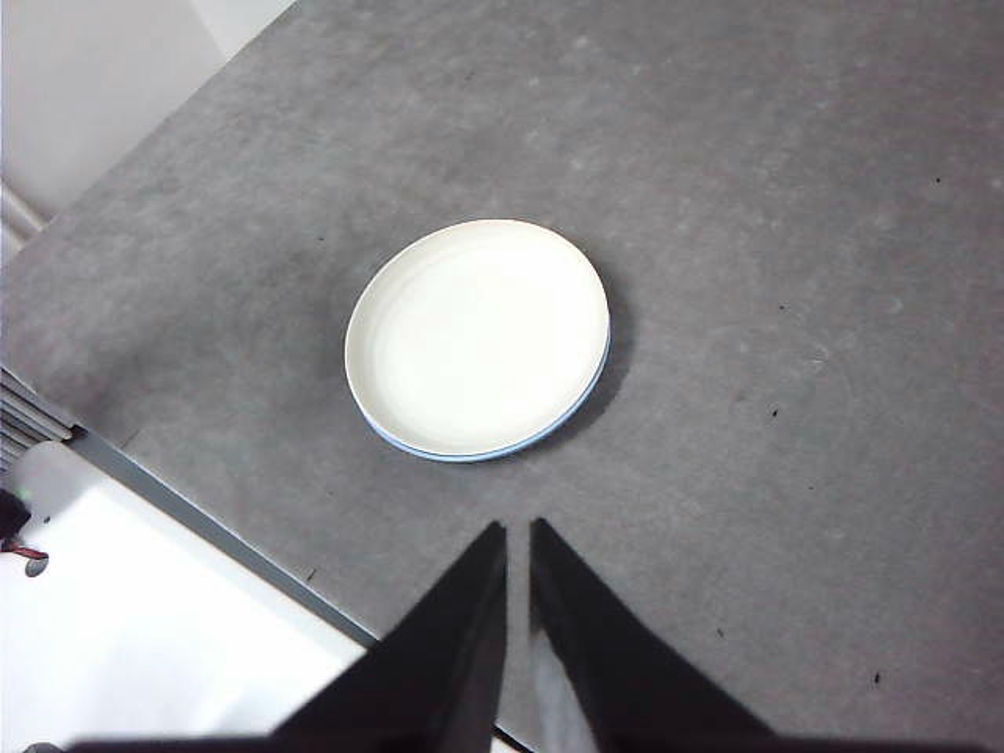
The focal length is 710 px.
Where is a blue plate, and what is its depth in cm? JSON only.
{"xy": [581, 392], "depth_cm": 48.0}
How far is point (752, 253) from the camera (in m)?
0.544
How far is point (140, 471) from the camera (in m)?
0.568
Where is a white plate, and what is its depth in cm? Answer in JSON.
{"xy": [474, 333], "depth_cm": 54.9}
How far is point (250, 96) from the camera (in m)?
0.816
